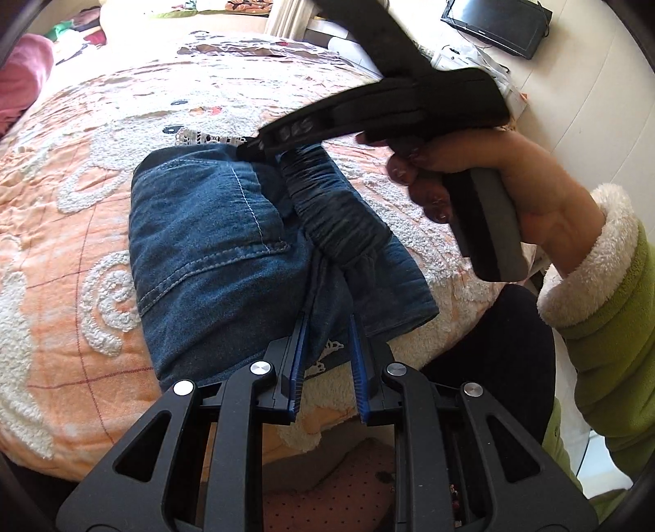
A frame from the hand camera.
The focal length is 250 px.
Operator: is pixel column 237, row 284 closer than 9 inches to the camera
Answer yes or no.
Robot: yes
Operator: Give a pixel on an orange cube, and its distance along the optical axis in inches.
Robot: I don't see an orange cube.
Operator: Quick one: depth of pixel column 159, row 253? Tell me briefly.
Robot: That's 4.0 inches.
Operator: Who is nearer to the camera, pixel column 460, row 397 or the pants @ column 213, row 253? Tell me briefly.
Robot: Pixel column 460, row 397.
